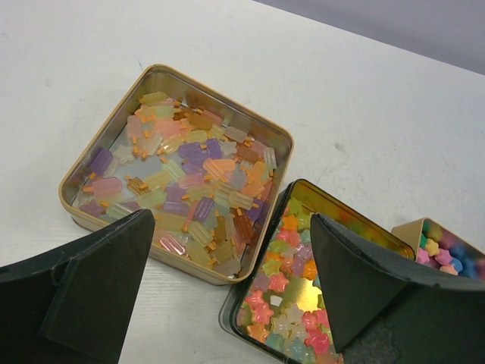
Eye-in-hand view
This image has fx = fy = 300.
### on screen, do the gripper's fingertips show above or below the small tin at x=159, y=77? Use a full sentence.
In the shot, the gripper's fingertips are below the small tin at x=159, y=77.

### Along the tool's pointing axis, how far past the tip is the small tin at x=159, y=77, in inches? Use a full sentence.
In the gripper's forward direction, the gap from the tips to the small tin at x=159, y=77 measures 9.0in.

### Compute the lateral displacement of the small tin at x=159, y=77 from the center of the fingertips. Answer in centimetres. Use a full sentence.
Centering the tool tip on the small tin at x=159, y=77 calls for a sideways translation of 9.2cm to the left.

